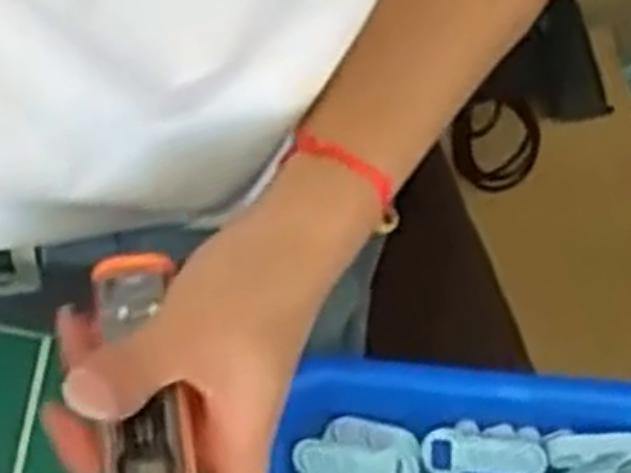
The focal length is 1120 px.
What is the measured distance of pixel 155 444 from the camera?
0.352m

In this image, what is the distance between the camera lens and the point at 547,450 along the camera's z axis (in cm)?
46.8

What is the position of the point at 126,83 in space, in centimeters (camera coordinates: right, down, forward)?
(-5.7, -4.6, 33.3)

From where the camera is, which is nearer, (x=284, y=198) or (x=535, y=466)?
(x=284, y=198)

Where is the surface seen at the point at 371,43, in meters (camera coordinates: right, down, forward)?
(0.019, -0.068, 0.405)

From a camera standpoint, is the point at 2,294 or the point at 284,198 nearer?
the point at 284,198

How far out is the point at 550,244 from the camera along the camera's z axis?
2.654 ft

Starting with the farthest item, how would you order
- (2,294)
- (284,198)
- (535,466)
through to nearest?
(2,294)
(535,466)
(284,198)

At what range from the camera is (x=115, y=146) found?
364 mm

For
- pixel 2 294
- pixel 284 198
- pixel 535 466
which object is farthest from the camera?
pixel 2 294

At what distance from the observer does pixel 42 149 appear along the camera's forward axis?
0.340m

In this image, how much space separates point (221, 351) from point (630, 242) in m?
0.491

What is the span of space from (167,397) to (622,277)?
0.498 meters

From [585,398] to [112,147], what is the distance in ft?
0.734

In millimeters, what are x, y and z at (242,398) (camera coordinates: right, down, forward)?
(-24, 53, 363)

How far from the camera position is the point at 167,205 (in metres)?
0.426

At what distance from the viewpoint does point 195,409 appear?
1.192 ft

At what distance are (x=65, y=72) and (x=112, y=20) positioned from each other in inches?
0.86

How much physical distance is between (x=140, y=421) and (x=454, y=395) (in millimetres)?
157

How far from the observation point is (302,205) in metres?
0.384

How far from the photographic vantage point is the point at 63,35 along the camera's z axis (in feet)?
0.976

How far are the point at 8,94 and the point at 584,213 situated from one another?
0.560 meters
